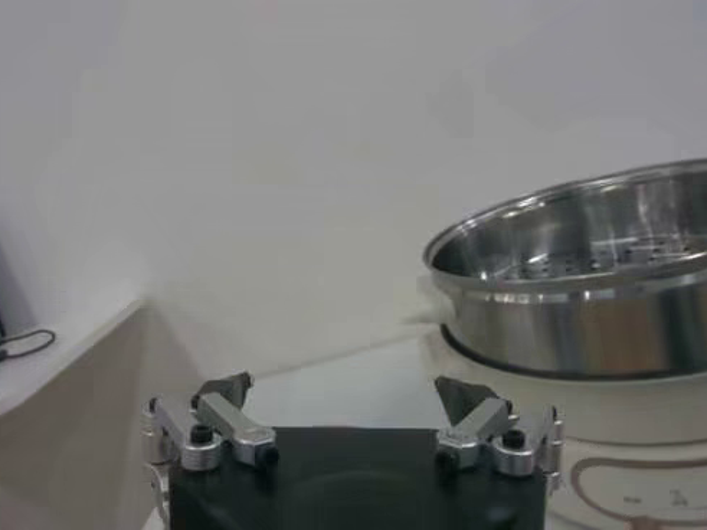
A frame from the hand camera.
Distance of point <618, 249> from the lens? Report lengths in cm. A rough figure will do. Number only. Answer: 50
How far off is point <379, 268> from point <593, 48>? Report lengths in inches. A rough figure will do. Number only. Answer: 17
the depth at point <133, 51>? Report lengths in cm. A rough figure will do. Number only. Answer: 72
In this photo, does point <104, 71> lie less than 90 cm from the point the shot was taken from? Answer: Yes
